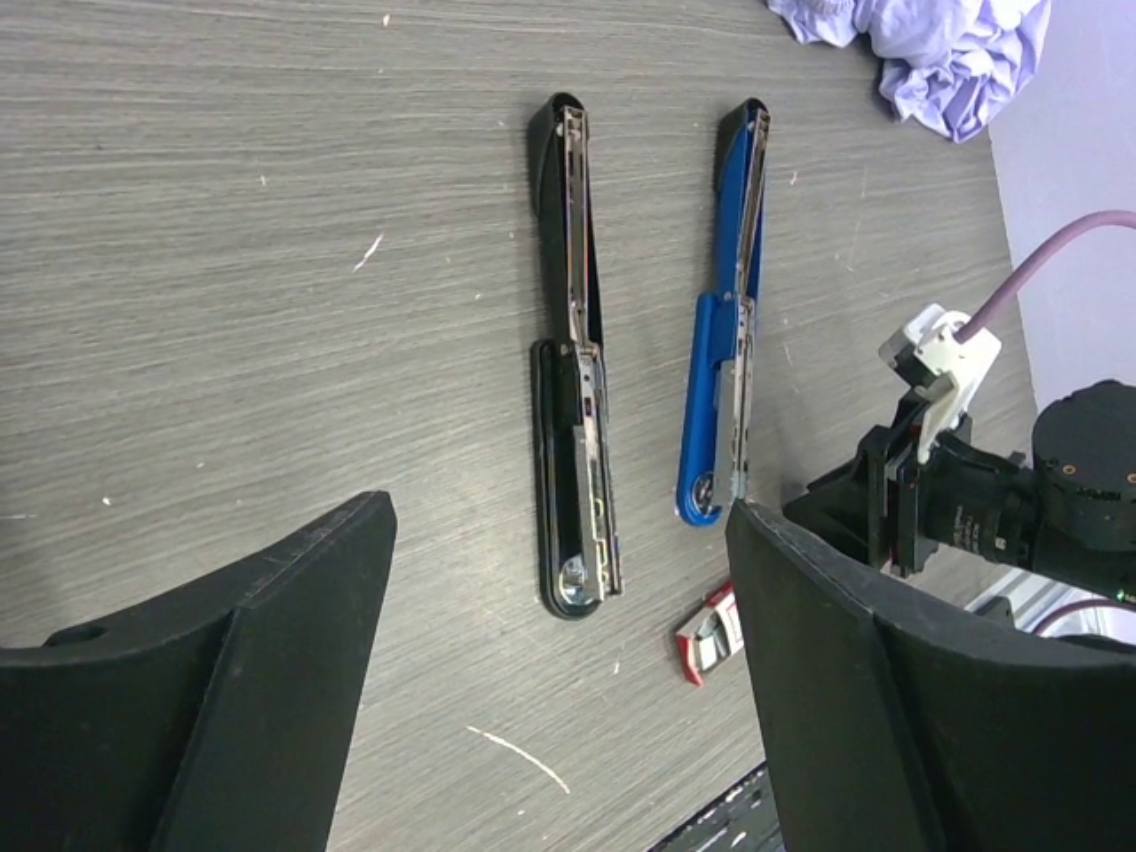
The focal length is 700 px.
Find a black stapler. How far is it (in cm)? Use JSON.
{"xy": [577, 409], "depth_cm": 37.3}
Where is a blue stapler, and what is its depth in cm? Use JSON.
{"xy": [725, 355], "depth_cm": 44.4}
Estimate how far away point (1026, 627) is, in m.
0.691
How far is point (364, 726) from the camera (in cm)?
33.1
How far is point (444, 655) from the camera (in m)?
0.355
